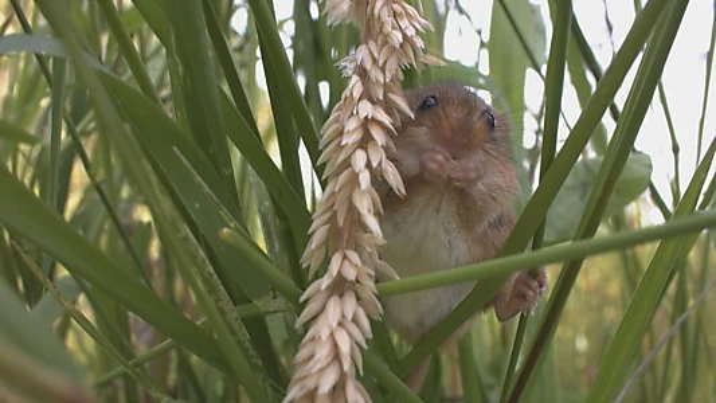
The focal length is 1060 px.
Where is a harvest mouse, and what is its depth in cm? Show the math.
Pixel: (449, 207)
Endpoints: (419, 382), (452, 83)
Apparent size = sqrt((452 - 419)**2 + (382 - 83)**2) = 301 px
Physical size ~ 5.3 cm
Distance from the camera = focal length * physical size / apparent size = 1060 * 5.3 / 301 = 18.7 cm
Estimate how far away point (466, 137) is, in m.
0.188
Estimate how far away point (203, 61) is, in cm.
12.6
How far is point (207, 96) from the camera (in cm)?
12.7
